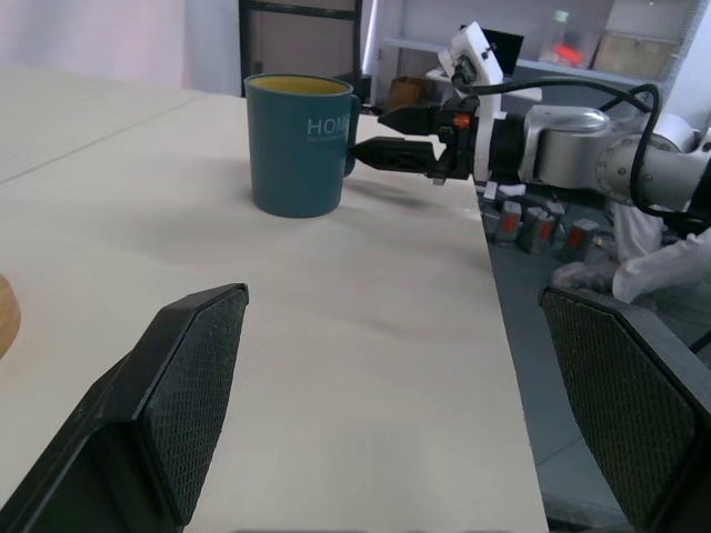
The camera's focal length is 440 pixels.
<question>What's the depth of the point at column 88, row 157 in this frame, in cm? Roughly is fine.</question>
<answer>The point at column 88, row 157 sits about 42 centimetres away.</answer>
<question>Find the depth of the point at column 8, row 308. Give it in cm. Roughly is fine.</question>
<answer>Approximately 21 centimetres.</answer>
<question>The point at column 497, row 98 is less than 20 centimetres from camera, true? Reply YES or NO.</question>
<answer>NO</answer>
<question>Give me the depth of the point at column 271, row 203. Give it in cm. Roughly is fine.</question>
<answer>35 centimetres.</answer>
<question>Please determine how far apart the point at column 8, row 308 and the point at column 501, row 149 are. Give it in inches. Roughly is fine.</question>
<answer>It's about 14 inches.</answer>
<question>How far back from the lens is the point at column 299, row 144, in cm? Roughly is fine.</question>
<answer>That's 33 centimetres.</answer>
